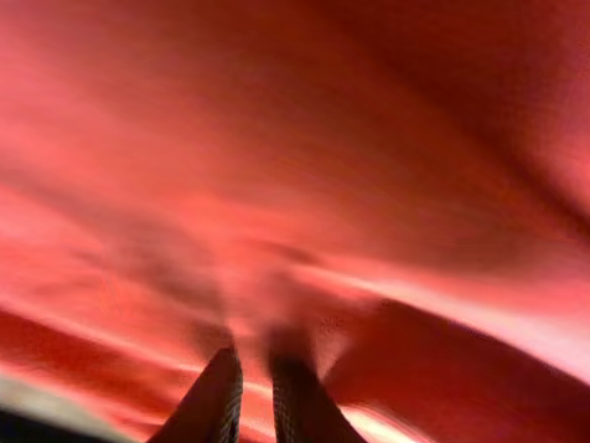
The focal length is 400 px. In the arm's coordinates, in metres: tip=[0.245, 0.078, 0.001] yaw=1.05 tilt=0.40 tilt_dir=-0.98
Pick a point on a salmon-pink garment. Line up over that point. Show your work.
Salmon-pink garment: at (139, 156)
Where the gripper would land: (255, 363)
Offset right in the image ≈ -0.019 m
Offset up in the image ≈ 0.055 m
Image right, in the arm's axes = (cos(yaw), sin(yaw)) = (cos(1.05), sin(1.05)) = (0.498, 0.867)
Image up, in the arm's axes = (-sin(yaw), cos(yaw)) = (-0.867, 0.498)
Move = offset right × image right + offset up × image up = -0.019 × (0.498, 0.867) + 0.055 × (-0.867, 0.498) = (-0.057, 0.011) m
New position = tip + move = (0.245, 0.078) + (-0.057, 0.011) = (0.188, 0.089) m
Length of the move = √((-0.057)² + 0.011²) = 0.058 m
Lined up before the move (within 0.02 m)? 0.058 ≥ 0.02, so no
